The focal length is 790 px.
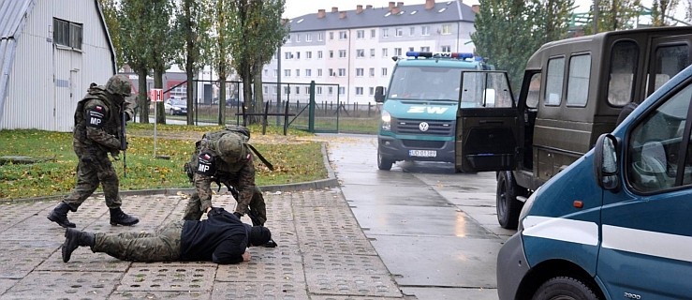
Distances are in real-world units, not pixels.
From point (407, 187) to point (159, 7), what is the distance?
71.7 ft

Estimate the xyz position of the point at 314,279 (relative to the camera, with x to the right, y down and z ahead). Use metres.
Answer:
(-0.28, 1.13, 6.87)

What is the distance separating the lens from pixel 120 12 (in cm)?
3375

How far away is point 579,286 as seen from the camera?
4.39 metres

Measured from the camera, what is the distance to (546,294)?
464 cm

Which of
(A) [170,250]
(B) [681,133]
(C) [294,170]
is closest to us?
(B) [681,133]

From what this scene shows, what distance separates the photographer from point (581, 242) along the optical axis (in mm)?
4371

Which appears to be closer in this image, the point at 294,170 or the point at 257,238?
the point at 257,238

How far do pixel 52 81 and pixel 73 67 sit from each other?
1.68 metres

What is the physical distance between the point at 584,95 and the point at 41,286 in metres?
5.50

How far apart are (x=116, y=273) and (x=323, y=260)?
199cm

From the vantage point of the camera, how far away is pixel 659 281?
386 centimetres

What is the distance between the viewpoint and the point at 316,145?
24.4m

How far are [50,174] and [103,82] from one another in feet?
54.9

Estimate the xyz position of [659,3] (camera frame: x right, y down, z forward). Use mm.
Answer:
(12022, -5616, 30188)

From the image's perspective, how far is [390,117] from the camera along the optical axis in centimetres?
1738

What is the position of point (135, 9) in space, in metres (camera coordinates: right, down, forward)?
(-8.89, -5.91, 33.25)

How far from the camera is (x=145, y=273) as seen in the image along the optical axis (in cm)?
676

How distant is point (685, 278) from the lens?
146 inches

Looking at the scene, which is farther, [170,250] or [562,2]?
[562,2]

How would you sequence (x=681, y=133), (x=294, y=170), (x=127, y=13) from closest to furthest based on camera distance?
(x=681, y=133) → (x=294, y=170) → (x=127, y=13)

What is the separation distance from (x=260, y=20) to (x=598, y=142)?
3194 cm

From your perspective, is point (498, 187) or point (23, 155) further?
point (23, 155)
